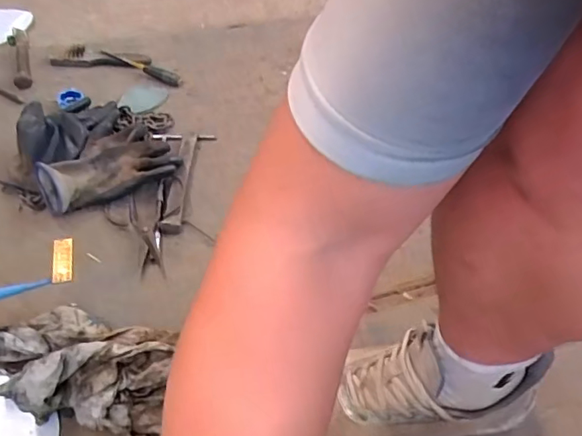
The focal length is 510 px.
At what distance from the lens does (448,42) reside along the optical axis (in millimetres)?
171

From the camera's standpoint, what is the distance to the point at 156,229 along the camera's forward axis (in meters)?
0.74

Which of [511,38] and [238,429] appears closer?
[511,38]

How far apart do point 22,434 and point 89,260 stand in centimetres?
25.3

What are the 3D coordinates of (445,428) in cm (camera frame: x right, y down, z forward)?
(15.2, 20.9, 52.0)

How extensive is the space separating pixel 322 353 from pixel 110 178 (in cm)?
62.6

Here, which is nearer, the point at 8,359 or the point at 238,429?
the point at 238,429

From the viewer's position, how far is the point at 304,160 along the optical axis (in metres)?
0.21

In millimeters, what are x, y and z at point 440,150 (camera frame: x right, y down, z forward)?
(56, -26, 197)

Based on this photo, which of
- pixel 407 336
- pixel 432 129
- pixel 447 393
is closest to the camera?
pixel 432 129

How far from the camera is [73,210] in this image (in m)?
0.76

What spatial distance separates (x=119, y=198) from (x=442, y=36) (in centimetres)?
70.1

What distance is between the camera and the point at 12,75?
3.325ft

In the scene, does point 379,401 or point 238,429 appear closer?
point 238,429

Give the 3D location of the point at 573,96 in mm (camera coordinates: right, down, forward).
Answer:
(101, -44, 193)

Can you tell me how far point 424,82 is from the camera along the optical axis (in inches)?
7.12

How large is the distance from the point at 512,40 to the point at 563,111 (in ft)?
0.15

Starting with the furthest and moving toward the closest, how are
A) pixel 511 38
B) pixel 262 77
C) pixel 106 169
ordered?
pixel 262 77 → pixel 106 169 → pixel 511 38

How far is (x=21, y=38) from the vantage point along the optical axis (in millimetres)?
1147

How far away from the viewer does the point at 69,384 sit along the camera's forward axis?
522 mm

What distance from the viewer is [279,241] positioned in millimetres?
229

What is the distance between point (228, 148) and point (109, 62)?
40.3 centimetres

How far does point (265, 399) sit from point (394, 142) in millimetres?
134
